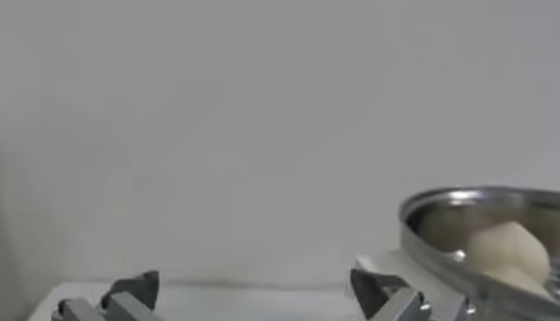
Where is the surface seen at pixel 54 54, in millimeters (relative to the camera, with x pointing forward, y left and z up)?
(642, 312, 146)

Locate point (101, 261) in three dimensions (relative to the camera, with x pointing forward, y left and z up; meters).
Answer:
(0.715, 0.274, -0.155)

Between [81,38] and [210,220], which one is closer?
[81,38]

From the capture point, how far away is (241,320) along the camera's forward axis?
2.138 ft

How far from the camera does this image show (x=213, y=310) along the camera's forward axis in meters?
0.67

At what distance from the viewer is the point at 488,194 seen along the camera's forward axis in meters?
0.54

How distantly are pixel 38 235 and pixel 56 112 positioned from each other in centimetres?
19.2

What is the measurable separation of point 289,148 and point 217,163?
0.349ft

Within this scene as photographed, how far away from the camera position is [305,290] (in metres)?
0.74

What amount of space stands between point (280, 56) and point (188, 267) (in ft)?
1.13

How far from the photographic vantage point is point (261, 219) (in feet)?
2.39

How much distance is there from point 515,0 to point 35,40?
2.166ft

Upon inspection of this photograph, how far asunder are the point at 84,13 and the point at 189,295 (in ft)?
1.40

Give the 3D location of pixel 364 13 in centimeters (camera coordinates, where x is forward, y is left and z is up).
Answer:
(67.8, -11.3, 19.9)

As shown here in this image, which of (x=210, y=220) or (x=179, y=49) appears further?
(x=210, y=220)

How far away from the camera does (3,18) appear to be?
0.62 m

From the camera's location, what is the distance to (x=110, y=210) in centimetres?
70.0

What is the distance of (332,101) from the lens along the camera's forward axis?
0.70m

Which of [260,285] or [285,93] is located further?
[260,285]

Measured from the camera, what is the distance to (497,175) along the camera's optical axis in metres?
0.75

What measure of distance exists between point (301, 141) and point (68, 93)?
0.34m
